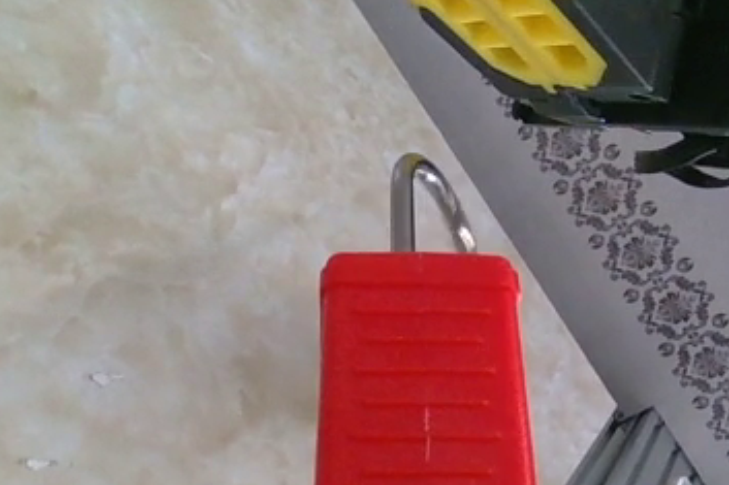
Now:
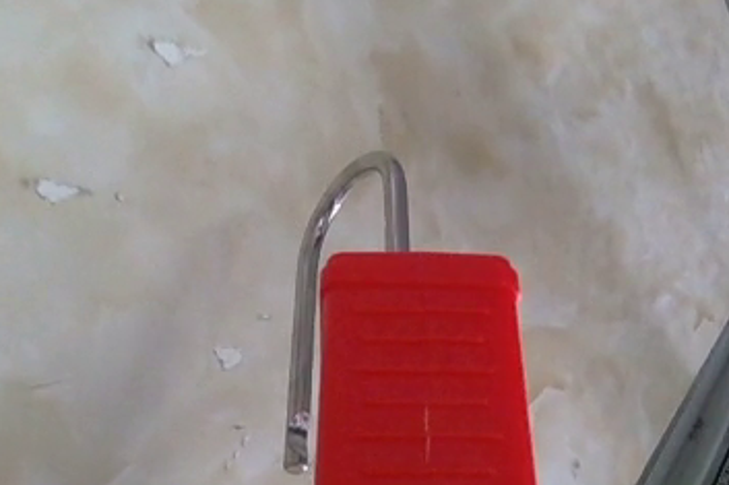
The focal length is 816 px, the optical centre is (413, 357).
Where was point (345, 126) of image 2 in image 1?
[216, 405]
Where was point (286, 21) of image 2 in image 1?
[174, 349]
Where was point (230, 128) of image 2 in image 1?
[139, 417]
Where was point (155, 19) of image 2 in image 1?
[93, 362]
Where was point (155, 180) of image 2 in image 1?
[94, 452]
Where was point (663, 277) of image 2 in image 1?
hidden
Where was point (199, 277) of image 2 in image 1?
out of view
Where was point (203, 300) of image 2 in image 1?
out of view
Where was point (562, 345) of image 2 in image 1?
out of view
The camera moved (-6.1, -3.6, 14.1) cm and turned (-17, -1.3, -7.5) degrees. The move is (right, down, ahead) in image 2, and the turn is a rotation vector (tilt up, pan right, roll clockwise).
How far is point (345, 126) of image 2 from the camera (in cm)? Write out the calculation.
Match in image 1: (216, 405)
Lens distortion: small
With the camera's turn undone = (216, 405) rotated by (17, 1.3, 7.5) degrees = (241, 134)
Parallax in x = 241 - 345 = -104 px
Pixels from centre = 241 - 413 = -172 px
Depth = (focal length × move right - pixels from centre × move ahead) / parallax = (816 × (-6.1) - (-172) × 14.1) / (-104) = (-4977.6 - (-2425.2)) / (-104) = -2552.4 / (-104) = 24.5 cm
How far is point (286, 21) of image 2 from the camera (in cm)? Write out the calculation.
Match in image 1: (174, 349)
Lens distortion: small
With the camera's turn undone = (174, 349) rotated by (17, 1.3, 7.5) degrees = (201, 68)
Parallax in x = 201 - 286 = -85 px
Pixels from centre = 201 - 413 = -212 px
Depth = (focal length × move right - pixels from centre × move ahead) / parallax = (816 × (-6.1) - (-212) × 14.1) / (-85) = (-4977.6 - (-2989.2)) / (-85) = -1988.4 / (-85) = 23.4 cm
